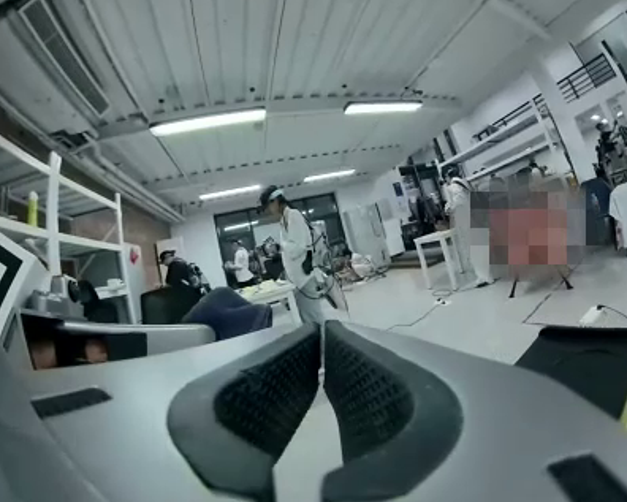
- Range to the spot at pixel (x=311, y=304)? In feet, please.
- About 6.6 feet.
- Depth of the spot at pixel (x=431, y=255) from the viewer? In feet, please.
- About 15.4 feet.
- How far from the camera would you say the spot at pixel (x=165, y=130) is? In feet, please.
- About 7.2 feet.
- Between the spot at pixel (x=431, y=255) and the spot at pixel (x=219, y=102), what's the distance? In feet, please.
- About 15.4 feet.
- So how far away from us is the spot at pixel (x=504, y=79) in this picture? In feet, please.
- About 7.9 feet.
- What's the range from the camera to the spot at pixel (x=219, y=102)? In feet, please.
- About 8.1 feet.
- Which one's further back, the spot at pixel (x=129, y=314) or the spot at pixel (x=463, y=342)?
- The spot at pixel (x=129, y=314).
